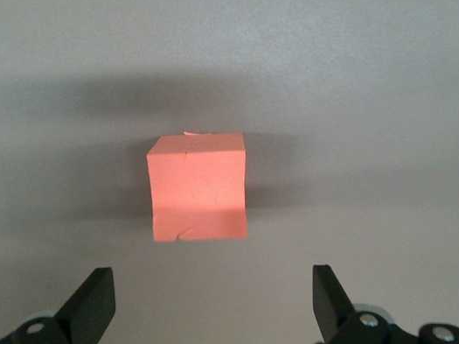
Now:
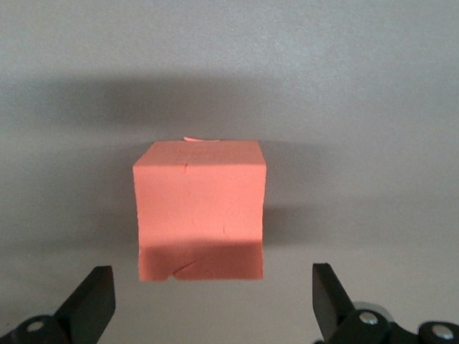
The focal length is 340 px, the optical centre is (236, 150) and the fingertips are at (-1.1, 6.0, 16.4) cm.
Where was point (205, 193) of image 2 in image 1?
[201, 173]
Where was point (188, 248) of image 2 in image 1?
[190, 215]
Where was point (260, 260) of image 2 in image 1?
[244, 223]
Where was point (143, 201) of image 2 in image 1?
[155, 181]
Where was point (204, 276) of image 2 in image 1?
[202, 236]
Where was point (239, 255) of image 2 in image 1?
[228, 219]
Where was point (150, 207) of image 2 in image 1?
[161, 185]
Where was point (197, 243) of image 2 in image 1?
[196, 211]
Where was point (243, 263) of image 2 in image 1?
[231, 225]
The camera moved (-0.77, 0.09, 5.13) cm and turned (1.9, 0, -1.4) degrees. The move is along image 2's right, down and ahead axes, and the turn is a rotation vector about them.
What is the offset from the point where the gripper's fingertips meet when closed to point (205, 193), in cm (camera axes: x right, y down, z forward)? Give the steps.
Same point in image 1: (201, 173)
Lens distortion: small, but the parallax is too slight for a reliable depth
Estimated depth ≈ 16.0 cm
Right of the camera = (x - centre x) × depth / focal length = (205 - 236) × 16.0 / 340 = -1.5 cm
Down from the camera = (y - centre y) × depth / focal length = (193 - 150) × 16.0 / 340 = 2.0 cm
From the fingertips = (right, down, depth) - fingertips = (-1.5, 2.0, 16.0) - (-1.1, 6.0, 16.4) = (-0.4, -4.0, -0.4) cm
Between the fingers? no
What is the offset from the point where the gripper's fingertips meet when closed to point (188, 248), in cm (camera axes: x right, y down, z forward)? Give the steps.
Same point in image 1: (190, 215)
Lens distortion: small
With the camera's turn undone = (190, 215) rotated by (-1.9, 0, 1.4) degrees = (188, 226)
Disparity in y = 226 - 248 = -22 px
Pixels from centre = 226 - 150 = 76 px
Depth = (focal length × move down - pixels from centre × move ahead) / disparity = (340 × 0.09 - 76 × 5.13) / (-22) = (30.6 - 389.88) / (-22) = -359.28 / (-22) = 16.3 cm
Right of the camera = (x - centre x) × depth / focal length = (188 - 236) × 16.3 / 340 = -2.3 cm
Down from the camera = (y - centre y) × depth / focal length = (248 - 150) × 16.3 / 340 = 4.7 cm
From the fingertips = (right, down, depth) - fingertips = (-2.3, 4.7, 16.3) - (-1.1, 6.0, 16.4) = (-1.2, -1.3, -0.1) cm
Between the fingers? maybe
